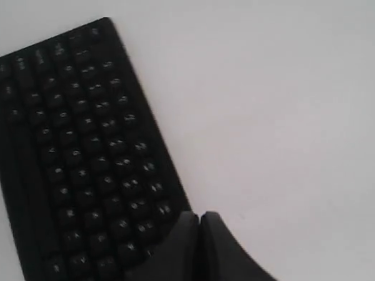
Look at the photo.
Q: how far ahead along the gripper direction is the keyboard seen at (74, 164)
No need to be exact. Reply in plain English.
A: Approximately 178 mm.
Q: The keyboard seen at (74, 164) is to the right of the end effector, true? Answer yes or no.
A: no
